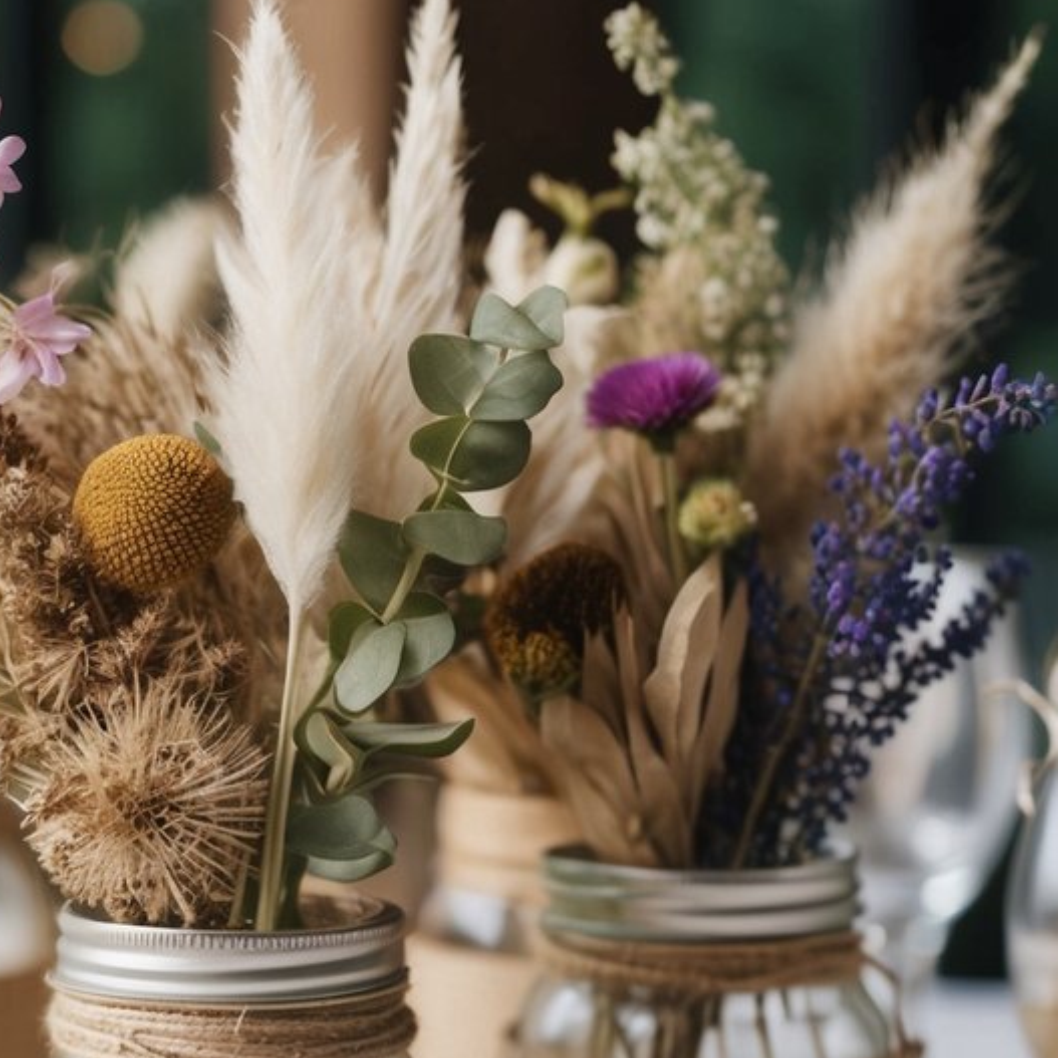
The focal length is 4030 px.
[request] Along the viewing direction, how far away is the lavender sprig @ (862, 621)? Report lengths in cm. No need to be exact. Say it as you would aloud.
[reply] eighty-eight centimetres
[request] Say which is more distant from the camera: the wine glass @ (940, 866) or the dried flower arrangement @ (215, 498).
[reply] the wine glass
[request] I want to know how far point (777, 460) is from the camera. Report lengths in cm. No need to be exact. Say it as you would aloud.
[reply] ninety-seven centimetres
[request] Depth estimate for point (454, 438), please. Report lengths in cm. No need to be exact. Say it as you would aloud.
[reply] eighty-three centimetres
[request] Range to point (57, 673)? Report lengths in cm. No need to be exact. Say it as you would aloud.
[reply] eighty-two centimetres
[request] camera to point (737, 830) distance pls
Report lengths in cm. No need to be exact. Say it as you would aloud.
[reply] ninety-three centimetres
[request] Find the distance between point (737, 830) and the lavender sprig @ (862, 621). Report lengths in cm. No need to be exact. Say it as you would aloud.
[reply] seven centimetres
